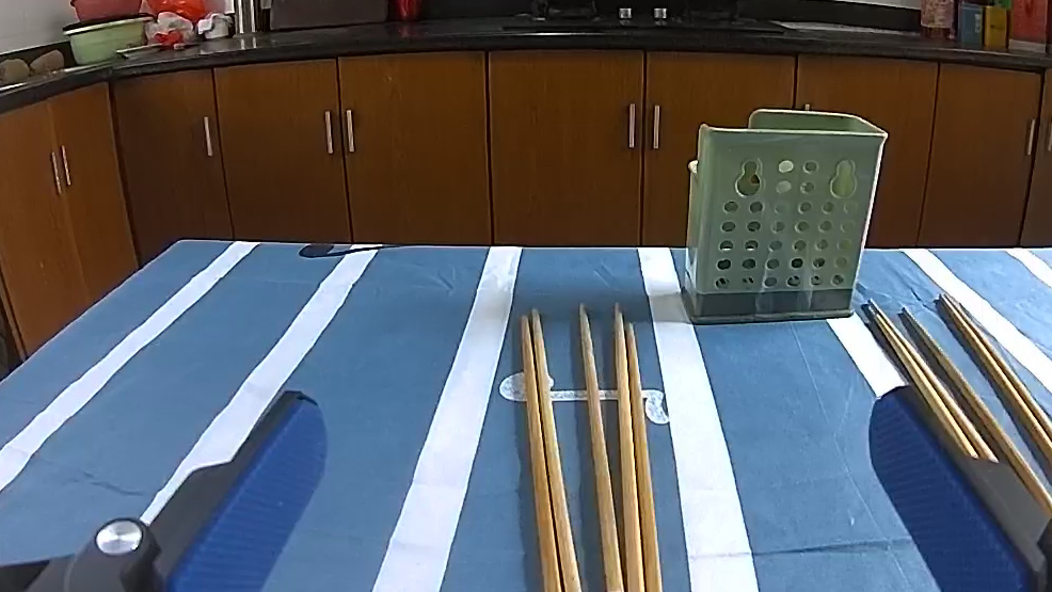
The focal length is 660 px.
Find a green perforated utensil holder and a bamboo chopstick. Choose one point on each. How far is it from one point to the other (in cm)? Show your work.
Green perforated utensil holder: at (784, 187), depth ~ 44.4 cm
Bamboo chopstick: at (589, 365), depth ~ 41.2 cm
Difference in the image plane ~ 17.7 cm
Depth difference = 44.4 - 41.2 = 3.2 cm
Total distance = sqrt(difference in the image plane**2 + depth difference**2) = sqrt(17.7**2 + 3.2**2) = 18.0 cm
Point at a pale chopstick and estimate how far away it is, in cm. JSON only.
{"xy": [536, 432], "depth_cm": 34.4}
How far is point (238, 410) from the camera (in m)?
0.35
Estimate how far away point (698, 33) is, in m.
1.57
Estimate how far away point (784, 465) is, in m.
0.32
